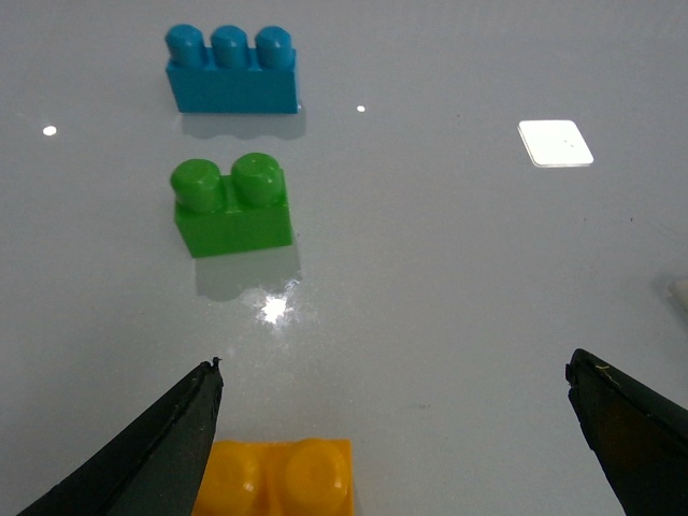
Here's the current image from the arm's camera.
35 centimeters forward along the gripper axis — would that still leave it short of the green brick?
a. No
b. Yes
a
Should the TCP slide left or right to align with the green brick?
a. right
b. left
b
